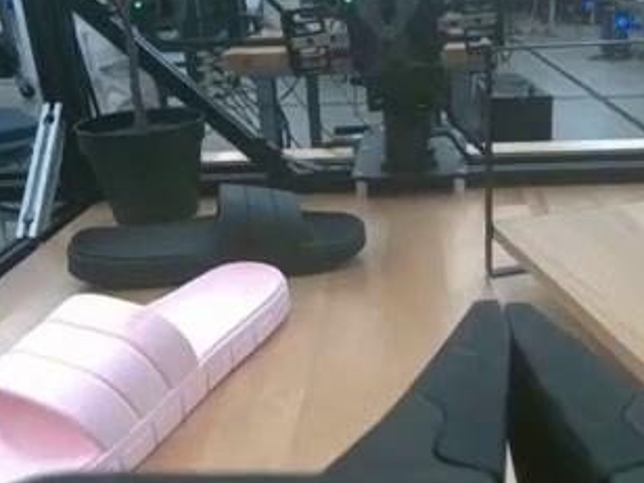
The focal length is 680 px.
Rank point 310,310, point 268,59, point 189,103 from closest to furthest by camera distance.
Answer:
point 310,310 → point 189,103 → point 268,59

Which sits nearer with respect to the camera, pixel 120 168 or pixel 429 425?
pixel 429 425

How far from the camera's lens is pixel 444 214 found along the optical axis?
670 millimetres

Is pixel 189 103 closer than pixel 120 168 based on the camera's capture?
No

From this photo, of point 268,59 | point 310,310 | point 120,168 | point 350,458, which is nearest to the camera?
point 350,458

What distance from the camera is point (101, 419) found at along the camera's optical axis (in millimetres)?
352

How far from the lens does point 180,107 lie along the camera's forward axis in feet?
2.48

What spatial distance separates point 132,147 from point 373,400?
385 millimetres

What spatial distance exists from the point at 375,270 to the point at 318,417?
0.19 m

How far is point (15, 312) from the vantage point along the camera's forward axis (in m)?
0.55

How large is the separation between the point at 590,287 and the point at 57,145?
22.43 inches

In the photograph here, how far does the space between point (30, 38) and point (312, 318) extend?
18.14 inches

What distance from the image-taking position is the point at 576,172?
72.2 centimetres

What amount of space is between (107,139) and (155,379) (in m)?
0.36

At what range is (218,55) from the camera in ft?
7.26

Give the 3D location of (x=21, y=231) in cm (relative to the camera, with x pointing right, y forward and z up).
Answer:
(-27.8, 70.3, 1.0)

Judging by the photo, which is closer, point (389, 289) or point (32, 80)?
point (389, 289)

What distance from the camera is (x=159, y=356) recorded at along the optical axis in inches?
15.03

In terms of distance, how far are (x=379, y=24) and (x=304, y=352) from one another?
27.8 centimetres

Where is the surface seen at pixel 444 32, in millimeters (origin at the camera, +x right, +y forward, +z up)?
(104, 569, 178)

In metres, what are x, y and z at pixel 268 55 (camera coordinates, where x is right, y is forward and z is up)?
(-0.154, 2.126, 0.567)

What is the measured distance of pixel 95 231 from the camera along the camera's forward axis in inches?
24.25

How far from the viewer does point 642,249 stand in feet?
1.51
